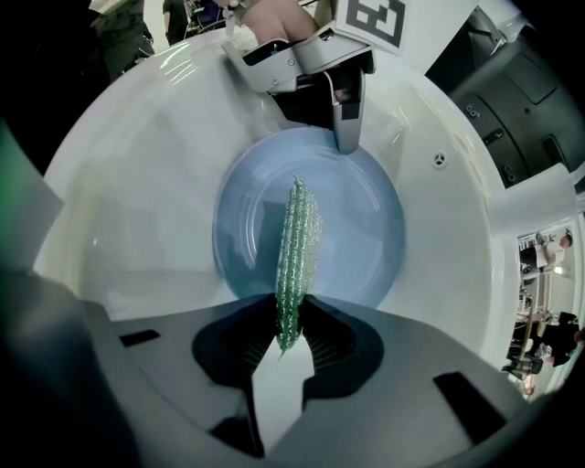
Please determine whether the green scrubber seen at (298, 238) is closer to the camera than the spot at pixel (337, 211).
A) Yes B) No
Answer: A
